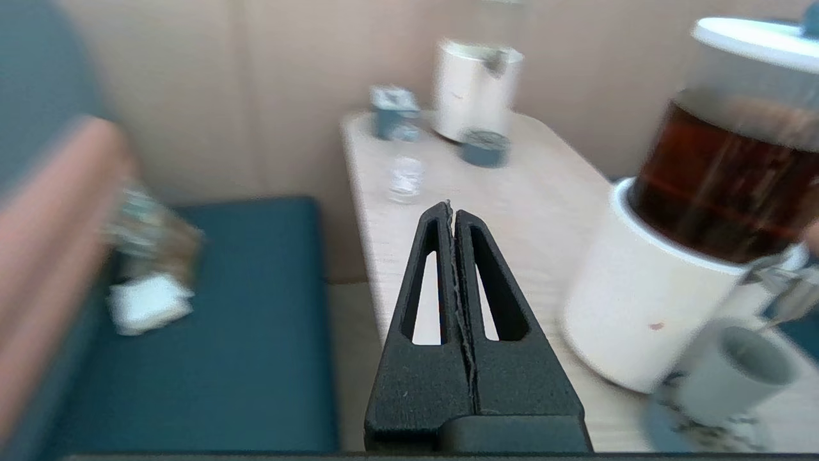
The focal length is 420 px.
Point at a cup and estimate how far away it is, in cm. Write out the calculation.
Location: (746, 381)
Edge pixels: (677, 403), (776, 345)
Size in pixels = √((776 - 677)² + (403 - 345)²) = 115 px
True size ≈ 12.5 cm
Depth = focal length · true size / size in pixels = 420 · 12.5 / 115 = 45.7 cm
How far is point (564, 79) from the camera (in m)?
1.418
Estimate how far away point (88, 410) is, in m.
0.790
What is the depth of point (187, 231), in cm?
111.5
